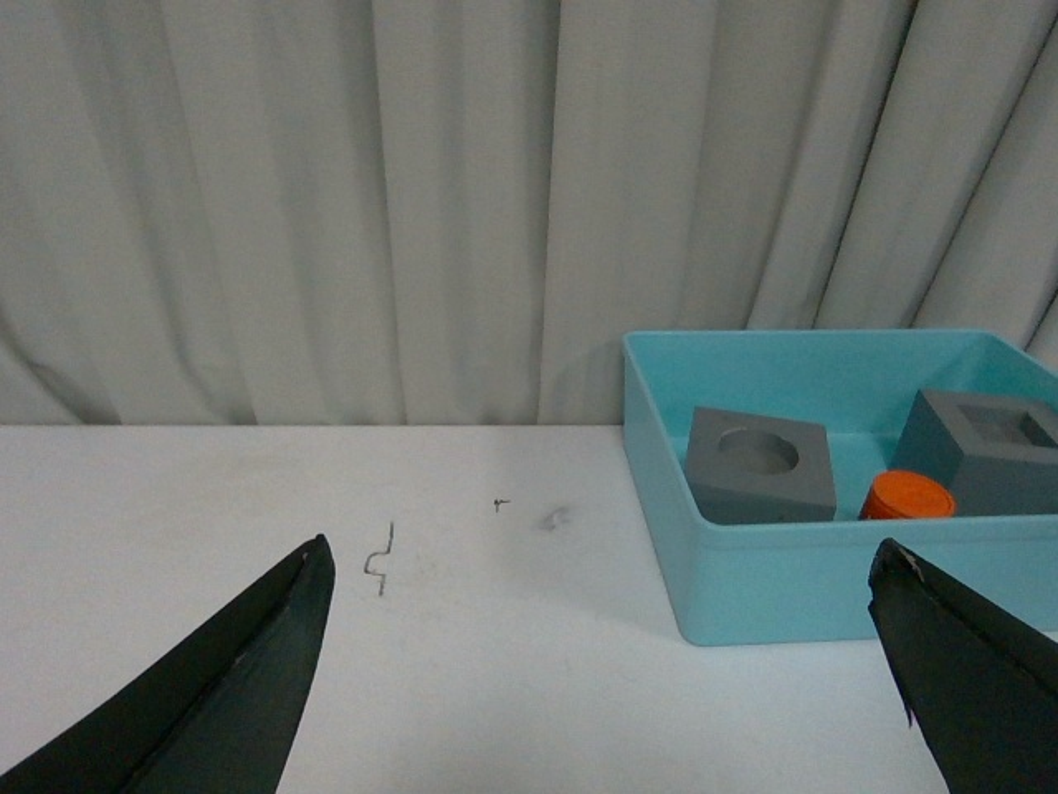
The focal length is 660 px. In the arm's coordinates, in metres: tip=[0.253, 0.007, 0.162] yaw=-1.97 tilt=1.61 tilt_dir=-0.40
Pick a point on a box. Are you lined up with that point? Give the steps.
Box: at (751, 583)
Where the gripper would land if lowered straight down: below the picture
Offset right in the picture ≈ 0.120 m
Offset up in the picture ≈ 0.193 m
Picture right, in the arm's axes = (cos(yaw), sin(yaw)) = (cos(-1.97), sin(-1.97)) = (-0.389, -0.921)
Picture up, in the arm's axes = (-sin(yaw), cos(yaw)) = (0.921, -0.389)
Move = offset right · picture right + offset up · picture up = 0.120 · (-0.389, -0.921) + 0.193 · (0.921, -0.389) = (0.131, -0.186) m
New position = tip + move = (0.253, 0.007) + (0.131, -0.186) = (0.384, -0.179) m
Length of the move = √(0.131² + (-0.186)²) = 0.228 m
Lined up (within 0.02 m)? 0.228 ≥ 0.02, so no
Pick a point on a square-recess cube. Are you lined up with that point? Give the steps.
Square-recess cube: at (986, 445)
Where the gripper would land if lowered straight down: below the picture
Offset right in the picture ≈ 0.300 m
Offset up in the picture ≈ 0.292 m
Picture right, in the arm's axes = (cos(yaw), sin(yaw)) = (cos(-1.97), sin(-1.97)) = (-0.389, -0.921)
Picture up, in the arm's axes = (-sin(yaw), cos(yaw)) = (0.921, -0.389)
Move = offset right · picture right + offset up · picture up = 0.300 · (-0.389, -0.921) + 0.292 · (0.921, -0.389) = (0.152, -0.390) m
New position = tip + move = (0.253, 0.007) + (0.152, -0.390) = (0.405, -0.383) m
Length of the move = √(0.152² + (-0.390)²) = 0.419 m
Lined up (within 0.02 m)? 0.419 ≥ 0.02, so no
